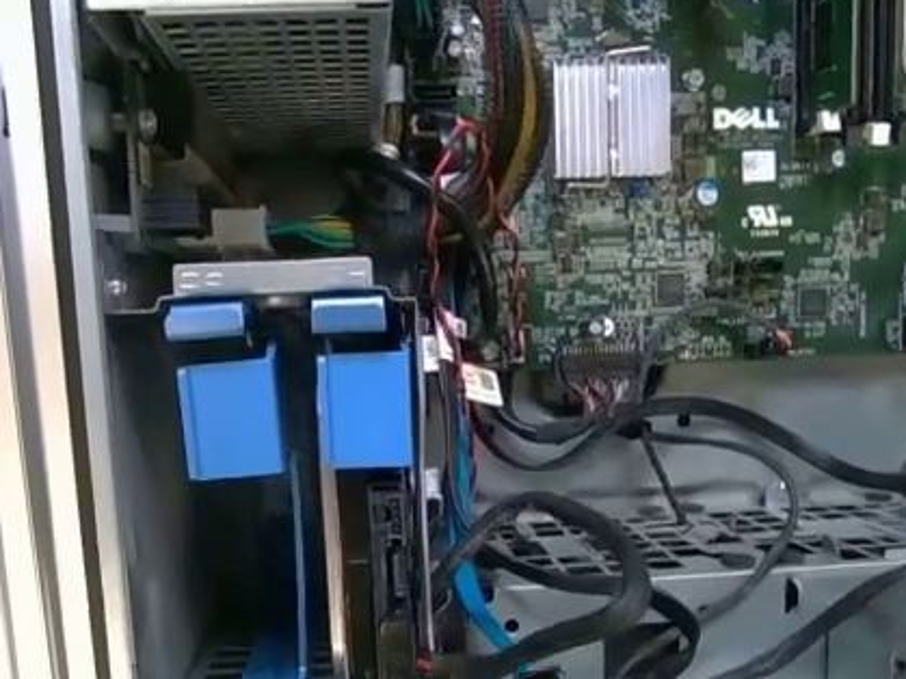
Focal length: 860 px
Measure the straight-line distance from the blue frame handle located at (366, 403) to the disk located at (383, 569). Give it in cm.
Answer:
4.1 cm
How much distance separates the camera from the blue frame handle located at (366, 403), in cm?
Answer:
19.4 cm
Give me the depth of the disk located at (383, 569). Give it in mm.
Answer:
205 mm
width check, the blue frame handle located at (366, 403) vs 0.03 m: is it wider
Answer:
No
